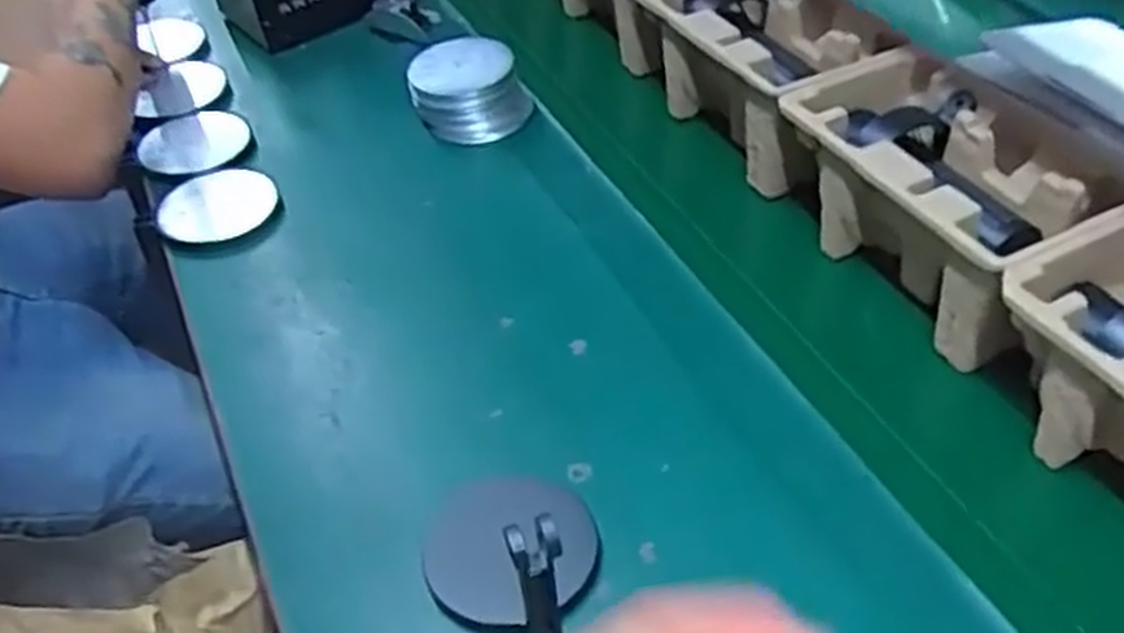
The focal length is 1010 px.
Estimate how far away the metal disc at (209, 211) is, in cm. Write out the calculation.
Edge pixels: (155, 225), (278, 190)
Physical size ≈ 10.7 cm
Size in the image = √((278 − 155)² + (225 − 190)²) = 128 px
Distance = focal length × physical size / size in the image = 1010 × 10.7 / 128 = 84.4 cm
